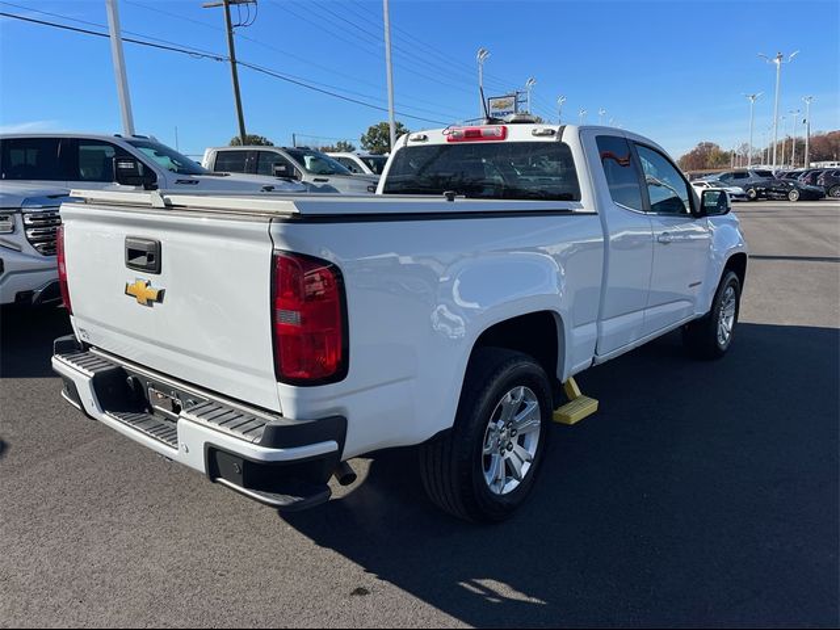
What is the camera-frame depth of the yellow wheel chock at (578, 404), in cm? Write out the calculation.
Edges: (582, 393), (555, 422)
Actual span across the view ≈ 24.0 cm
Apparent span = √((582 − 555)² + (422 − 393)²) = 40 px
Focal length ≈ 650 px
Distance = focal length × actual span ÷ apparent span = 650 × 24.0 ÷ 40 = 390.0 cm
